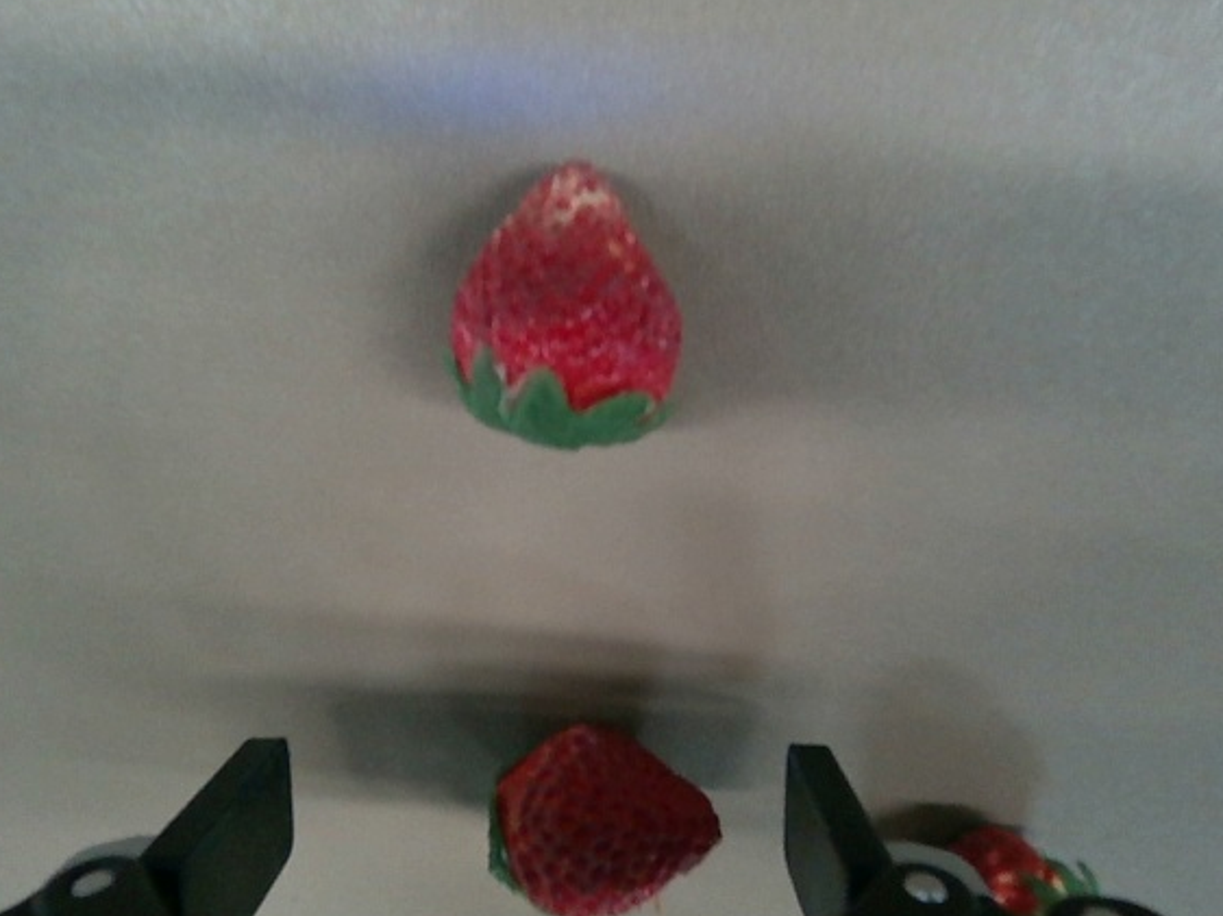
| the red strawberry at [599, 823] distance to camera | 5 inches |
